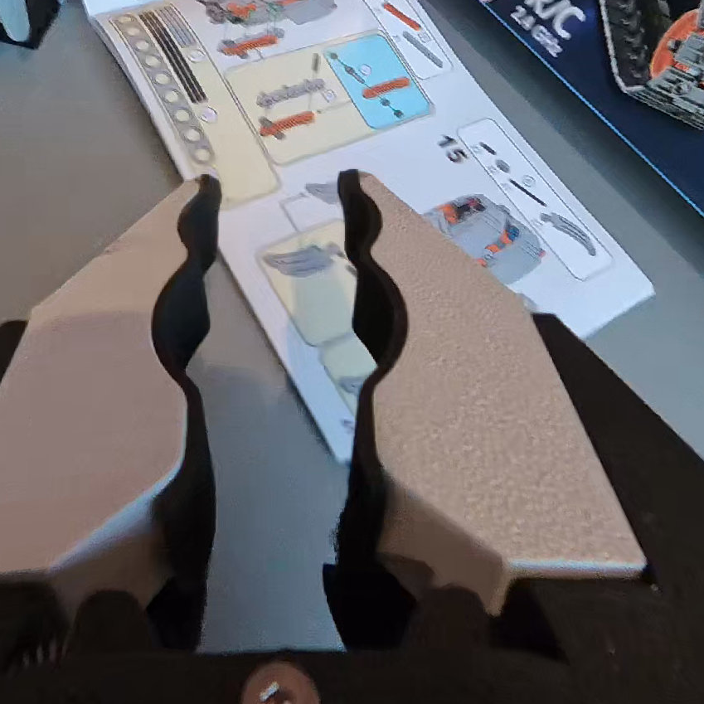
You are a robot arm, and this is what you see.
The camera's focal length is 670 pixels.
Is the surface at (260, 124) nearer to the point the photo was taken from than the surface at (9, 284)? Answer: No.
Quick one: the surface at (4, 550) nearer the lens than the open instruction booklet at (356, 101)? Answer: Yes.
Distance from the surface at (413, 204) to the open instruction booklet at (356, 101)? No need to be exact. Answer: 5 centimetres.
